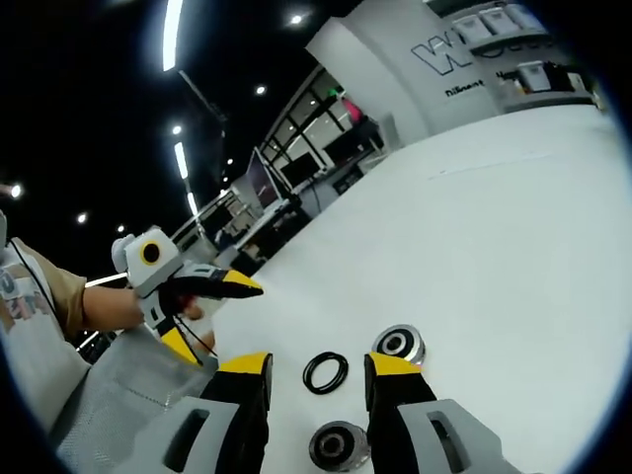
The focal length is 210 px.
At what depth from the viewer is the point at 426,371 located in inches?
4.76

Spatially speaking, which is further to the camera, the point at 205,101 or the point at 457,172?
the point at 205,101

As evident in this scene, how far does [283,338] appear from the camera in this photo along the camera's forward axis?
0.27 m

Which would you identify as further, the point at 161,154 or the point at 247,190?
the point at 247,190

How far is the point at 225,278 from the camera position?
204 millimetres

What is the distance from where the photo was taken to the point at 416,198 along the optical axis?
0.37 m

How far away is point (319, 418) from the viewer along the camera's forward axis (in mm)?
135

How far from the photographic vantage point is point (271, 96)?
99.01 inches

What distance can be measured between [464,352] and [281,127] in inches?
166.56

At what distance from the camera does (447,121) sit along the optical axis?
1306 mm

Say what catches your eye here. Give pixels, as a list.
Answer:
- ring (324, 389)

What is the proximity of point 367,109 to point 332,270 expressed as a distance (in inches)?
83.79

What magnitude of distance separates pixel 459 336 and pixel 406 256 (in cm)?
14.1

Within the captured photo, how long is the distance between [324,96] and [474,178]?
10.555 feet

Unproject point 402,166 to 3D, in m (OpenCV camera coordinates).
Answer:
(0.288, -0.290, 0.636)

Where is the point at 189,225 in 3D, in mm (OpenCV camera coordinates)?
(-2784, -532, 3823)

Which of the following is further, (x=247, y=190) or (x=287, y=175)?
(x=247, y=190)

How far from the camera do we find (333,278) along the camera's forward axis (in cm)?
32.0
